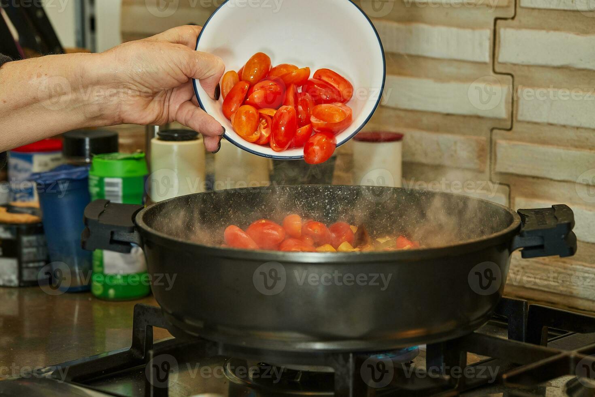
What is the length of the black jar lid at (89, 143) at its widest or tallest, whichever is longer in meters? I'd put the black jar lid at (89, 143) at 0.058 meters.
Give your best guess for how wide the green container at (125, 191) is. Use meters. It measures about 0.068 meters.
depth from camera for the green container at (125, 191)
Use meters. Estimated at 1.009 meters.
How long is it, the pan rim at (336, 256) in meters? About 0.250 meters.
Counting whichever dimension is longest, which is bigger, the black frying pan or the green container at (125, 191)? The black frying pan is bigger in reality.
